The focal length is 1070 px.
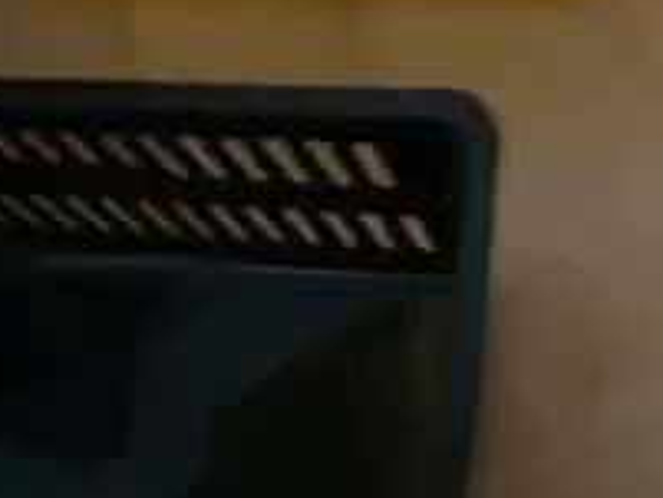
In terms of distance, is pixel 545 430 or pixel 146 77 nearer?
pixel 545 430

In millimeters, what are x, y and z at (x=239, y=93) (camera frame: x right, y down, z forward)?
(-12, -21, 151)

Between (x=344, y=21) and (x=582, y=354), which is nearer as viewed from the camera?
(x=582, y=354)

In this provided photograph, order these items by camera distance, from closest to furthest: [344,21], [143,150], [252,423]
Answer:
[252,423], [143,150], [344,21]

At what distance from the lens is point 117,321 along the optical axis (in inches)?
8.57

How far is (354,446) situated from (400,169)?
8.2 cm

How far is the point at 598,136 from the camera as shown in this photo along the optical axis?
0.18 metres

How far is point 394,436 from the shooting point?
0.295 feet

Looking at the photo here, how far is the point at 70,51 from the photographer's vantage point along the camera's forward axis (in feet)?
0.80

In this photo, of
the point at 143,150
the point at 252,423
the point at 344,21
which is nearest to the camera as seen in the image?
the point at 252,423

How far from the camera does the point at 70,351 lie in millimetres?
220

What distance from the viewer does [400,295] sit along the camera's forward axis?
0.640 ft

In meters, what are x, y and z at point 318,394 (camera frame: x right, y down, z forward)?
(-0.001, 0.011, 0.081)

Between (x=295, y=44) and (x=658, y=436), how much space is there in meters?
0.10

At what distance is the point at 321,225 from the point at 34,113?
0.05 m

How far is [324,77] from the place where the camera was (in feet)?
0.70

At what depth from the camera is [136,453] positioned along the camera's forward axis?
209 mm

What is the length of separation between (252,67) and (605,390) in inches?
3.82

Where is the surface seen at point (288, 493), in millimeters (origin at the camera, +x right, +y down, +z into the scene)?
(-2, 15, 67)

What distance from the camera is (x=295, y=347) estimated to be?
0.20 metres

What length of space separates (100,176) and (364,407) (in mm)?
113
